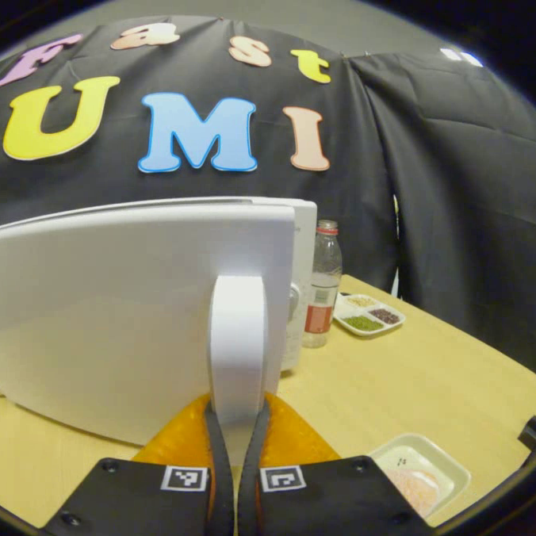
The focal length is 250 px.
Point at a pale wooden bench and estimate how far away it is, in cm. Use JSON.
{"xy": [426, 380], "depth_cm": 29.6}
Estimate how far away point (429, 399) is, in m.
0.258
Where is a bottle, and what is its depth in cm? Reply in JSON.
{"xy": [322, 285], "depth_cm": 35.8}
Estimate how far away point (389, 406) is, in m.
0.265
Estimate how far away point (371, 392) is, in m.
0.298
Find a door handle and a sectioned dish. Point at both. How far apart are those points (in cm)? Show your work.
Door handle: at (238, 349), depth ≈ 8.9 cm
Sectioned dish: at (369, 314), depth ≈ 48.3 cm
Gap in the image plane ≈ 28.5 cm
Depth gap = 48.3 - 8.9 = 39.4 cm
Total distance = sqrt(gap in the image plane^2 + depth gap^2) = sqrt(28.5^2 + 39.4^2) = 48.6 cm
